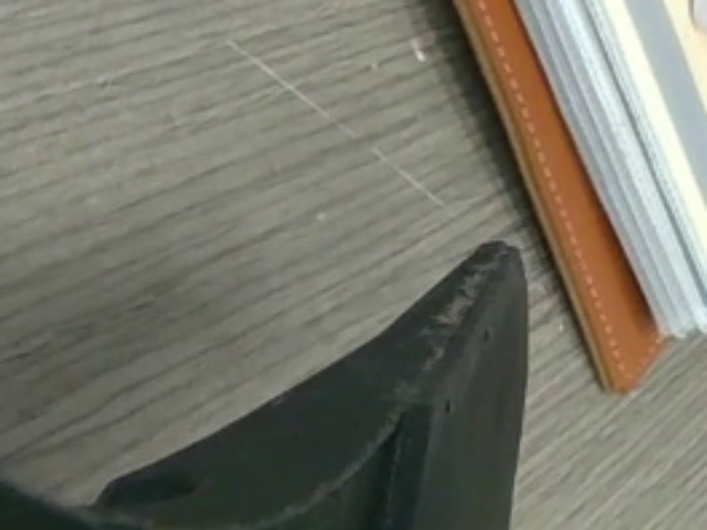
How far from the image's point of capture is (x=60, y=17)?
0.157m

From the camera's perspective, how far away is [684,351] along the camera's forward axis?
240 millimetres

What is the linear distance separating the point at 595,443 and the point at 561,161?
56 millimetres

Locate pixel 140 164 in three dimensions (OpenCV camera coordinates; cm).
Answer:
(-2.7, -1.4, 16.5)

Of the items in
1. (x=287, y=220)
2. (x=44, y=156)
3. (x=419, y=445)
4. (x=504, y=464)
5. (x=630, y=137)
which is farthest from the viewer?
(x=630, y=137)

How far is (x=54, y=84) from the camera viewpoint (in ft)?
0.517

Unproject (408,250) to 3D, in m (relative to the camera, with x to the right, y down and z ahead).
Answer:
(0.009, -0.002, 0.193)

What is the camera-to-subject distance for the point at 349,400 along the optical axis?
0.320 feet

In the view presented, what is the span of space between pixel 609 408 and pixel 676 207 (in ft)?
0.138

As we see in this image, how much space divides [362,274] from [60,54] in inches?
2.20

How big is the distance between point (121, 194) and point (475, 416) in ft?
0.235

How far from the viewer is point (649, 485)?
0.233 meters

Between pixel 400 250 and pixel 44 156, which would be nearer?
pixel 44 156

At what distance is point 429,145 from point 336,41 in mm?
24

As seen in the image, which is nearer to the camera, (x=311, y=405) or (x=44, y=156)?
(x=311, y=405)

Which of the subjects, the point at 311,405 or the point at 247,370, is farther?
the point at 247,370

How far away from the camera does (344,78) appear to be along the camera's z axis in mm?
185

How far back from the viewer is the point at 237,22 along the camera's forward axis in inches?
6.80

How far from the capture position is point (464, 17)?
190mm

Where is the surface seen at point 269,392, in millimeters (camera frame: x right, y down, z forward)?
(-11, 18, 178)

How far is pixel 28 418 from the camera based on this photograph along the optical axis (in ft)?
0.516

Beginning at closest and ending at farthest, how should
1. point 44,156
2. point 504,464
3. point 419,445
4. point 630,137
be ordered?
point 419,445
point 504,464
point 44,156
point 630,137
